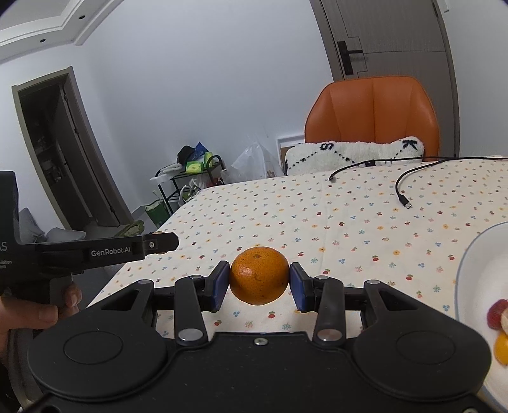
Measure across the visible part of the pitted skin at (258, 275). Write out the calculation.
True size ≈ 3.4 cm
Edge pixels: (257, 305), (260, 246)
Apparent size = √((260 − 257)² + (305 − 246)²) = 59 px
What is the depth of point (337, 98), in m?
0.748
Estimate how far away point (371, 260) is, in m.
0.232
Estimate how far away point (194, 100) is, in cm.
173.0
